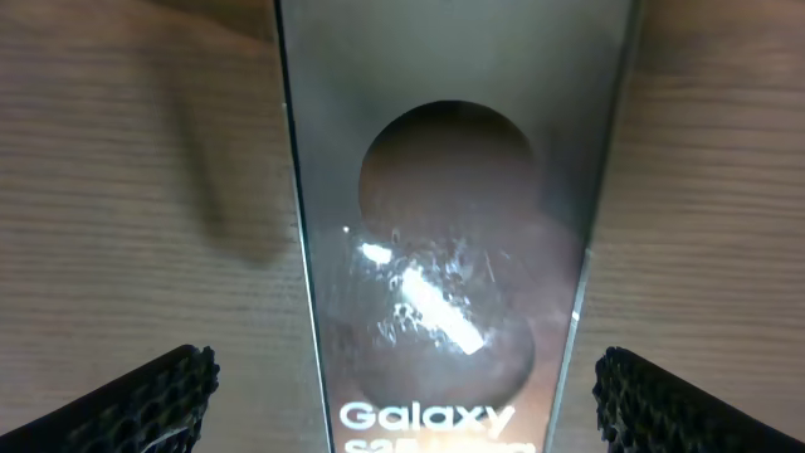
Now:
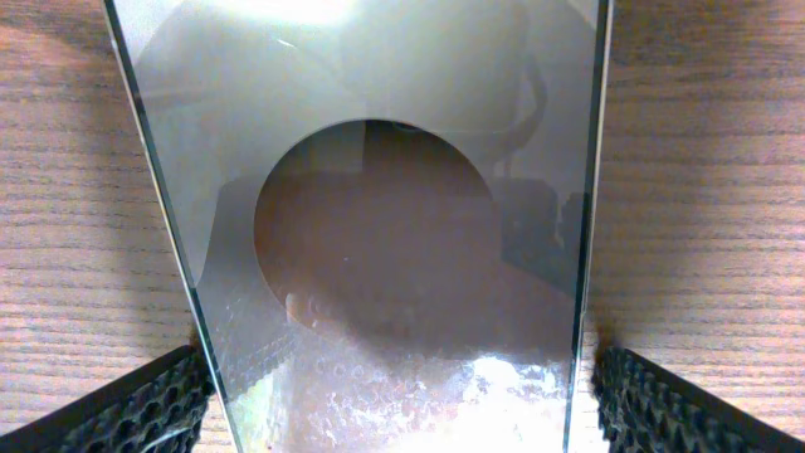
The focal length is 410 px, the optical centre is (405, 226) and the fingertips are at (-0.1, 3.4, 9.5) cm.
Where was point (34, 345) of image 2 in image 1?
[155, 264]
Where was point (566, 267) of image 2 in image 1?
[576, 218]
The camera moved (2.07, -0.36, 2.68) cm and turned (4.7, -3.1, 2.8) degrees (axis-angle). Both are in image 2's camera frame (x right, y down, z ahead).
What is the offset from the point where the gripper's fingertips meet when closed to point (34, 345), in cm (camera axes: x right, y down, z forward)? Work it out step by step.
Match in image 1: (155, 264)
Lens distortion: small
Corrected for the turn = (155, 264) rotated by (-4.7, 3.1, -2.8) degrees = (185, 308)
Shift in x = 185 - 34 = 151 px
Pixels from centre = 185 - 405 = -220 px
Depth = (focal length * move right - pixels from centre * move ahead) / shift = (410 * 2.07 - (-220) * 2.68) / 151 = (848.7 - (-589.6)) / 151 = 1438.3 / 151 = 9.5 cm
Right of the camera ~ -8.8 cm
Down from the camera ~ 2.8 cm
From the fingertips = (right, down, depth) - fingertips = (-8.8, 2.8, 9.5) - (-0.1, 3.4, 9.5) = (-8.7, -0.6, 0.0) cm
Between the fingers? no
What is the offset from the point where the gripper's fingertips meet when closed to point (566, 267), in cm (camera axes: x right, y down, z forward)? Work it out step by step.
Match in image 1: (576, 218)
Lens distortion: small
Corrected for the turn = (576, 218) rotated by (-4.7, 3.1, -2.8) degrees = (603, 243)
Shift in x = 603 - 566 = 37 px
Pixels from centre = 603 - 405 = 198 px
Depth = (focal length * move right - pixels from centre * move ahead) / shift = (410 * 2.07 - 198 * 2.68) / 37 = (848.7 - 530.64) / 37 = 318.06 / 37 = 8.6 cm
Right of the camera = (x - centre x) * depth / focal length = (566 - 405) * 8.6 / 410 = 3.4 cm
Down from the camera = (y - centre y) * depth / focal length = (267 - 226) * 8.6 / 410 = 0.9 cm
From the fingertips = (right, down, depth) - fingertips = (3.4, 0.9, 8.6) - (-0.1, 3.4, 9.5) = (3.5, -2.5, -0.9) cm
Between the fingers? no
